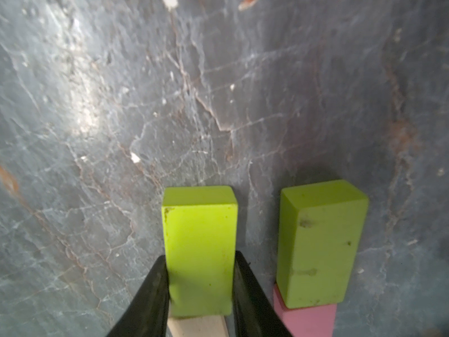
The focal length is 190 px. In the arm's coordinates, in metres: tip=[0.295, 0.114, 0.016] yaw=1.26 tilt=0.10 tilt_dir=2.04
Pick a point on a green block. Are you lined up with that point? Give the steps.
Green block: at (200, 225)
Where the gripper would land: (199, 270)
Error right in the picture ≈ 0.000 m
Error up in the picture ≈ 0.034 m
Picture right, in the arm's axes = (cos(yaw), sin(yaw)) = (cos(1.26), sin(1.26)) = (0.306, 0.952)
Picture up, in the arm's axes = (-sin(yaw), cos(yaw)) = (-0.952, 0.306)
Move = error right · picture right + error up · picture up = 0.000 · (0.306, 0.952) + 0.034 · (-0.952, 0.306) = (-0.032, 0.010) m
New position = tip + move = (0.295, 0.114) + (-0.032, 0.010) = (0.263, 0.124) m
Distance to move = √((-0.032)² + 0.010²) = 0.034 m
Lined up (within 0.02 m)? 0.034 ≥ 0.02, so no
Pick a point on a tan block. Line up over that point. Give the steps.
Tan block: at (197, 325)
Where the gripper would land: (199, 270)
Error right in the picture ≈ 0.000 m
Error up in the picture ≈ -0.028 m
Picture right, in the arm's axes = (cos(yaw), sin(yaw)) = (cos(1.26), sin(1.26)) = (0.306, 0.952)
Picture up, in the arm's axes = (-sin(yaw), cos(yaw)) = (-0.952, 0.306)
Move = error right · picture right + error up · picture up = 0.000 · (0.306, 0.952) + (-0.028) · (-0.952, 0.306) = (0.027, -0.009) m
New position = tip + move = (0.295, 0.114) + (0.027, -0.009) = (0.322, 0.105) m
Distance to move = √(0.027² + (-0.009)²) = 0.028 m
Already lined up (within 0.02 m)? 0.028 ≥ 0.02, so no
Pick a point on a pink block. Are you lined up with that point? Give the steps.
Pink block: at (306, 319)
Where the gripper would land: (199, 270)
Error right in the picture ≈ 0.059 m
Error up in the picture ≈ -0.028 m
Picture right, in the arm's axes = (cos(yaw), sin(yaw)) = (cos(1.26), sin(1.26)) = (0.306, 0.952)
Picture up, in the arm's axes = (-sin(yaw), cos(yaw)) = (-0.952, 0.306)
Move = error right · picture right + error up · picture up = 0.059 · (0.306, 0.952) + (-0.028) · (-0.952, 0.306) = (0.045, 0.048) m
New position = tip + move = (0.295, 0.114) + (0.045, 0.048) = (0.340, 0.162) m
Distance to move = √(0.045² + 0.048²) = 0.066 m
Lined up (within 0.02 m)? 0.066 ≥ 0.02, so no
